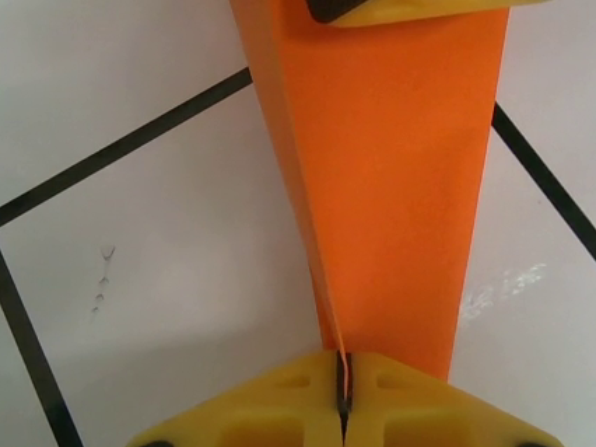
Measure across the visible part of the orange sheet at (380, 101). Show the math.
Physical span: about 4.8 cm
Edges: (270, 132), (499, 68)
Apparent span = sqrt((499 - 270)^2 + (132 - 68)^2) = 238 px
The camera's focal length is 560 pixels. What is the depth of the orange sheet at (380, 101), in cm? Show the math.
Depth = focal length * physical span / apparent span = 560 * 4.8 / 238 = 11.3 cm
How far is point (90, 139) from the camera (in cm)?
11.4
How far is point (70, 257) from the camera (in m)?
0.107
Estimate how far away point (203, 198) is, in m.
0.109
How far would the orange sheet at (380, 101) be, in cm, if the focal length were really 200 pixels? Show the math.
Depth = focal length * physical span / apparent span = 200 * 4.8 / 238 = 4.0 cm
